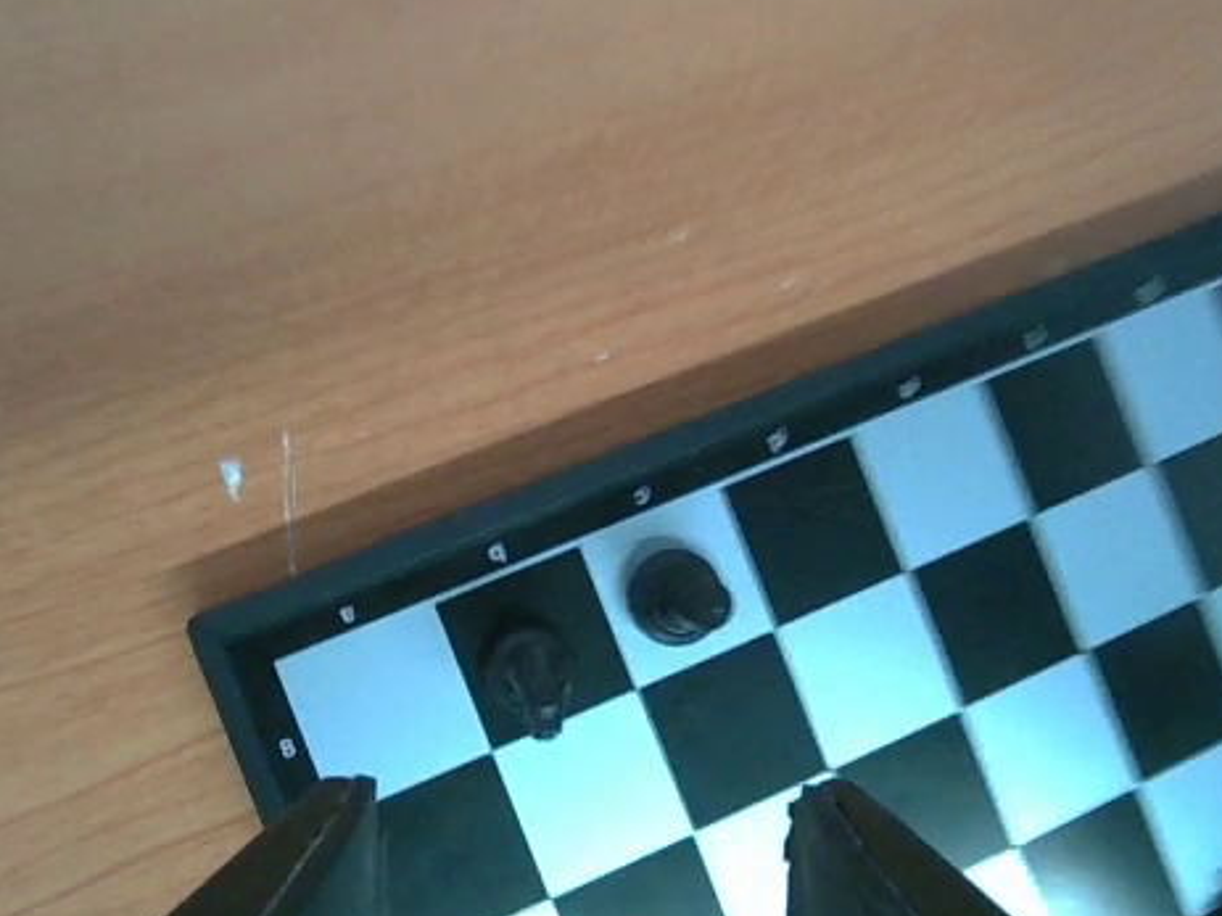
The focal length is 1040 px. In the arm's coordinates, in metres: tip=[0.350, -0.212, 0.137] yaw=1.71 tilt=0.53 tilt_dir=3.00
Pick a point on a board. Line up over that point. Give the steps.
Board: pixel (1072, 558)
Where the gripper would land: (498, 686)
Offset right in the picture ≈ 0.126 m
Offset up in the picture ≈ 0.025 m
Picture right, in the arm's axes = (cos(yaw), sin(yaw)) = (cos(1.71), sin(1.71)) = (-0.139, 0.990)
Picture up, in the arm's axes = (-sin(yaw), cos(yaw)) = (-0.990, -0.139)
Move = offset right * picture right + offset up * picture up = 0.126 * (-0.139, 0.990) + 0.025 * (-0.990, -0.139) = (-0.042, 0.121) m
Target = tip + move = (0.350, -0.212) + (-0.042, 0.121) = (0.308, -0.091) m
Distance to move = sqrt((-0.042)^2 + 0.121^2) = 0.128 m
Lined up before moving (within 0.02 m)? 0.128 >= 0.02, so no
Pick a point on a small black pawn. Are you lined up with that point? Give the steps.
Small black pawn: pixel (679, 597)
Where the gripper would land: (498, 686)
Offset right in the picture ≈ 0.034 m
Offset up in the picture ≈ 0.017 m
Picture right, in the arm's axes = (cos(yaw), sin(yaw)) = (cos(1.71), sin(1.71)) = (-0.139, 0.990)
Picture up, in the arm's axes = (-sin(yaw), cos(yaw)) = (-0.990, -0.139)
Move = offset right * picture right + offset up * picture up = 0.034 * (-0.139, 0.990) + 0.017 * (-0.990, -0.139) = (-0.022, 0.031) m
Target = tip + move = (0.350, -0.212) + (-0.022, 0.031) = (0.328, -0.181) m
Distance to move = sqrt((-0.022)^2 + 0.031^2) = 0.038 m
Lined up (within 0.02 m)? 0.038 >= 0.02, so no
